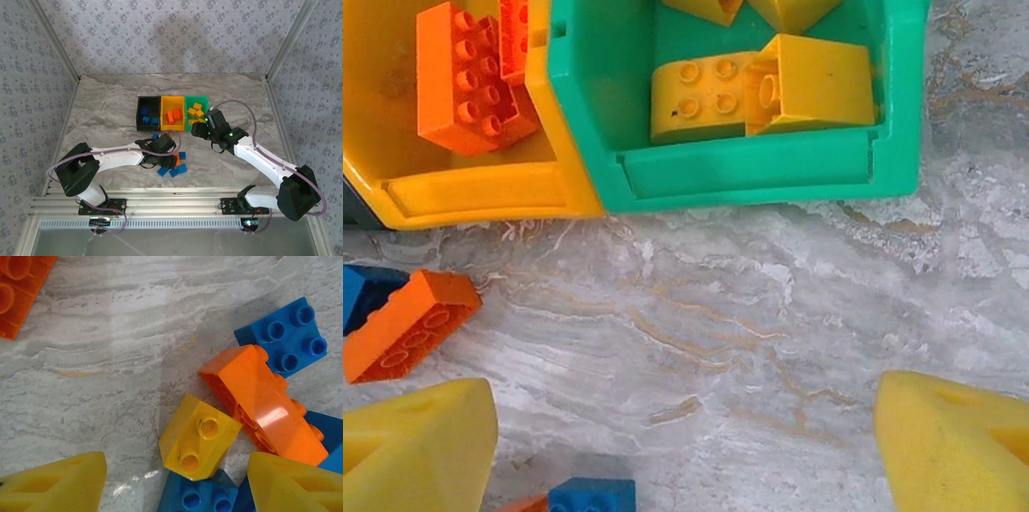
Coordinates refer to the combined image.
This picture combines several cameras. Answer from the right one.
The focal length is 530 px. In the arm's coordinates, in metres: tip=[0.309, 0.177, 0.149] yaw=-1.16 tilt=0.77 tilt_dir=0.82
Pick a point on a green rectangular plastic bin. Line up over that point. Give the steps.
Green rectangular plastic bin: at (894, 53)
Going straight down, the gripper lands at: (803, 363)
Gap right in the image ≈ 0.044 m
Gap up in the image ≈ 0.090 m
Image right, in the arm's axes = (cos(yaw), sin(yaw)) = (cos(-1.16), sin(-1.16)) = (0.399, -0.917)
Image up, in the arm's axes = (-sin(yaw), cos(yaw)) = (0.917, 0.399)
Move = gap right × image right + gap up × image up = 0.044 × (0.399, -0.917) + 0.090 × (0.917, 0.399) = (0.100, -0.004) m
Goal = tip + move = (0.309, 0.177) + (0.100, -0.004) = (0.409, 0.173) m
Distance to move = √(0.100² + (-0.004)²) = 0.100 m
Lined up already (within 0.02 m)? 0.100 ≥ 0.02, so no
